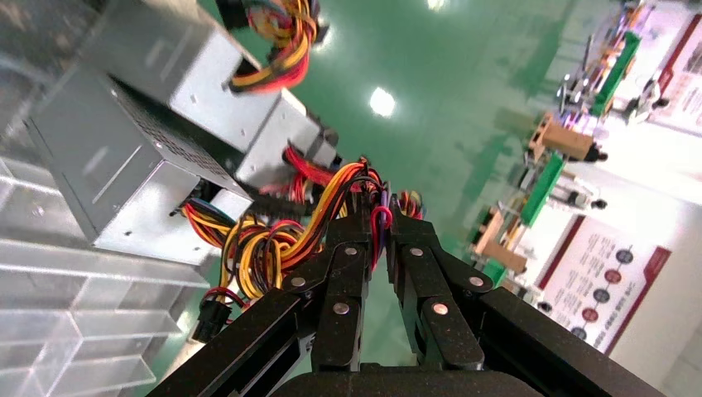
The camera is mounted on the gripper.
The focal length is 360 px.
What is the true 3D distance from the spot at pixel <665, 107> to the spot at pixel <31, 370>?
Approx. 6.96 meters.
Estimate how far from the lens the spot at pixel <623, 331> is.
Approx. 5.00 meters.
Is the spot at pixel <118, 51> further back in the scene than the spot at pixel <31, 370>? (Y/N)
N.
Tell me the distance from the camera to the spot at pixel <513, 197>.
Approx. 5.32 meters.
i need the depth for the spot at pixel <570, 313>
Approx. 5.30 meters.
